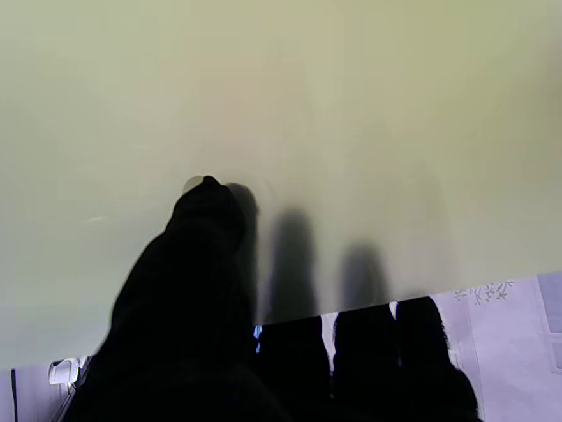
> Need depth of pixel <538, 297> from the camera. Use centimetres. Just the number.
50.3
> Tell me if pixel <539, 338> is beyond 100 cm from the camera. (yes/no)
no
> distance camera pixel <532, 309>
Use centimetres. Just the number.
50.8
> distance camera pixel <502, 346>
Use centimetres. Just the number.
53.8
